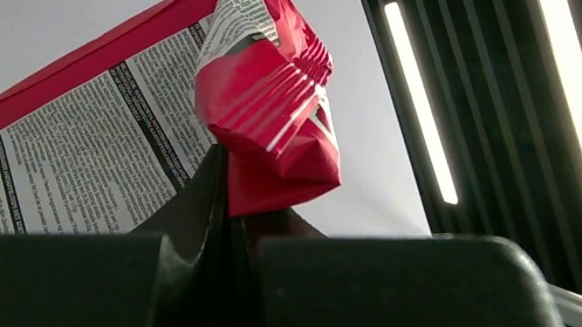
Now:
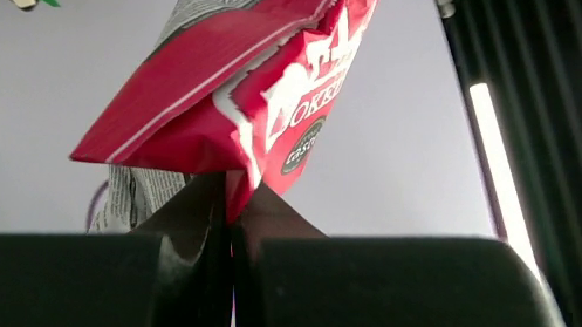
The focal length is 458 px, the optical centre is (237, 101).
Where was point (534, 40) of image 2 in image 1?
out of view
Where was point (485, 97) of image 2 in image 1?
[397, 16]
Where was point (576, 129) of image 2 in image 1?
[479, 38]
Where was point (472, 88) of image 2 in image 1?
[385, 7]
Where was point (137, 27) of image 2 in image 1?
out of view
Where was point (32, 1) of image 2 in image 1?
out of view
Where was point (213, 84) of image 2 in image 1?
moved
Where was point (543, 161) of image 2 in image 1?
[452, 71]
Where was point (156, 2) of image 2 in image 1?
out of view
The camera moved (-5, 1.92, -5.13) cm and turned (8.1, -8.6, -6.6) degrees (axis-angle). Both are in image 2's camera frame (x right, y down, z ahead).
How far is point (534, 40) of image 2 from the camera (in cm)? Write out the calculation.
In image 1: out of view, so can't triangulate
Depth by eye ≈ 199.5 cm
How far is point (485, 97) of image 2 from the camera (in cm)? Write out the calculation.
In image 1: (397, 16)
Lens distortion: small
Without the rotation = (397, 16) rotated by (-8.1, 8.6, 6.6) degrees = (482, 102)
Shift in y = 102 − 97 = 5 px, too small to triangulate
Depth by eye ≈ 237.5 cm
